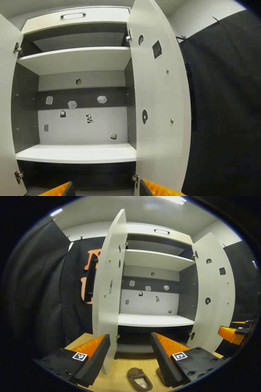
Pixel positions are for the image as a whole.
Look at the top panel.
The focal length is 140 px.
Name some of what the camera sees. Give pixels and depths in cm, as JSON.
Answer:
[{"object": "tall pale shoe cabinet", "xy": [80, 153], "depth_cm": 46.1}]

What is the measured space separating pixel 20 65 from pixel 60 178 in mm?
673

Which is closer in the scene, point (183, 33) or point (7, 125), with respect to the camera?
point (7, 125)

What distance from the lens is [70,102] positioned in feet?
2.226

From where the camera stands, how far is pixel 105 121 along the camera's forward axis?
70.5cm

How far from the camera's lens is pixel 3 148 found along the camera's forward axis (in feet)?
0.852

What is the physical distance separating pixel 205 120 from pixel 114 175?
0.829m

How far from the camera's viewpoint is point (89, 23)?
49.3 centimetres

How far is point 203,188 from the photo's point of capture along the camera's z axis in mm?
726

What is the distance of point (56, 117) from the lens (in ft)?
2.108

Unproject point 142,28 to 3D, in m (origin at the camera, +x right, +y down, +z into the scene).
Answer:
(0.046, -0.239, 0.350)

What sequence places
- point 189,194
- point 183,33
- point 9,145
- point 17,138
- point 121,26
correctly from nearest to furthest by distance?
point 9,145 < point 17,138 < point 121,26 < point 189,194 < point 183,33

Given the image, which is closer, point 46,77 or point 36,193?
point 36,193

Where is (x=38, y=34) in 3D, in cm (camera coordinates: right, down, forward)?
(-41.0, -38.1, 46.5)

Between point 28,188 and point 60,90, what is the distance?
617 mm

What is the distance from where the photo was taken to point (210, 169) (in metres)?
0.759

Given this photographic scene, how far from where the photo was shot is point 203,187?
0.730 meters

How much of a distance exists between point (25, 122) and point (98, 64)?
1.601ft
